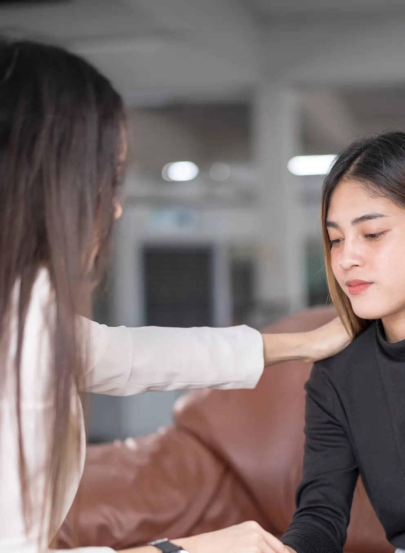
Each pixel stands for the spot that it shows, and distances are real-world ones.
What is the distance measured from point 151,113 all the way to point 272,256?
8.66ft

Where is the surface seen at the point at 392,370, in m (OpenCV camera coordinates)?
(0.34, 0.17, 1.09)

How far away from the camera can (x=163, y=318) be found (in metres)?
8.30

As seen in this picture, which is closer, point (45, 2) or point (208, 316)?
point (45, 2)

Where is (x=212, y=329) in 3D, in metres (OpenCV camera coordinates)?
(0.02, 0.09, 1.04)

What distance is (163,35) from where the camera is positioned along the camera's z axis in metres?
4.58

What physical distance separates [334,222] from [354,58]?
438 centimetres

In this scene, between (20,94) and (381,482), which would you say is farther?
(381,482)

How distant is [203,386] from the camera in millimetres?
1036

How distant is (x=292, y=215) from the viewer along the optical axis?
547 cm

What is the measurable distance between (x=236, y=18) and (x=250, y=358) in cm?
416

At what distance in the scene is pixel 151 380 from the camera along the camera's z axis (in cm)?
98

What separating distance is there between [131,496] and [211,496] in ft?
0.72

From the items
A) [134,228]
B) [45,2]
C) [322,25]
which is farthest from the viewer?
[134,228]

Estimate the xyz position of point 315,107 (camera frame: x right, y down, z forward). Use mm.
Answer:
(1235, -1851, 6785)

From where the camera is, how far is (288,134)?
212 inches

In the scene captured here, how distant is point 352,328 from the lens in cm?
118

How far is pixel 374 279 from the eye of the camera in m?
1.04

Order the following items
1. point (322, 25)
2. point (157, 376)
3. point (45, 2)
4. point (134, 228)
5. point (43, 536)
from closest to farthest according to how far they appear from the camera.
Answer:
point (43, 536) < point (157, 376) < point (45, 2) < point (322, 25) < point (134, 228)

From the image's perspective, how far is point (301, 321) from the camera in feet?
5.82

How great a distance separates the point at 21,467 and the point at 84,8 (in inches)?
170

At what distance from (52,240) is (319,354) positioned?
611 mm

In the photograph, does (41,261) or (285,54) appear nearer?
(41,261)
